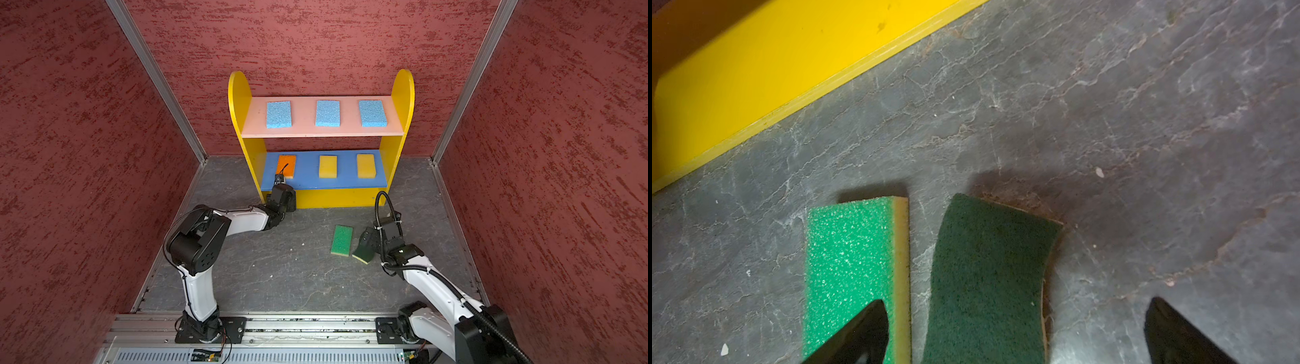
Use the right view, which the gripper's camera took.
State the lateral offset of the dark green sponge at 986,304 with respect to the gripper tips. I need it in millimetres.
12 mm to the left or so.
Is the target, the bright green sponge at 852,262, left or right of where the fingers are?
Left.
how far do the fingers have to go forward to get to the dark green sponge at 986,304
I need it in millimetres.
Approximately 32 mm.
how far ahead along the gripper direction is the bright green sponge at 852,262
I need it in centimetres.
The bright green sponge at 852,262: 6.7 cm.
